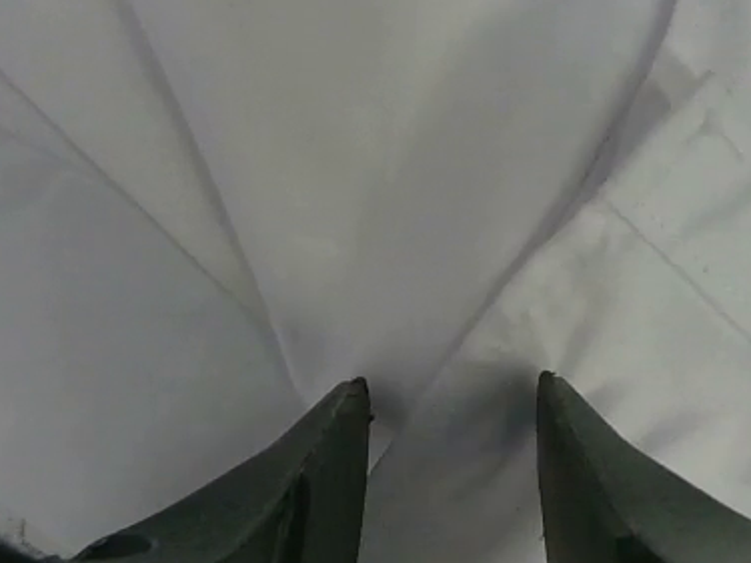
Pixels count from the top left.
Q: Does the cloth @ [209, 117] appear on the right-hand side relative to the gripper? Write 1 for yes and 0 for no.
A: 0
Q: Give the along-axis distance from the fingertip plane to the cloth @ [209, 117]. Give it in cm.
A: About 4.5 cm
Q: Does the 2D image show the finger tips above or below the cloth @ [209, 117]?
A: Below
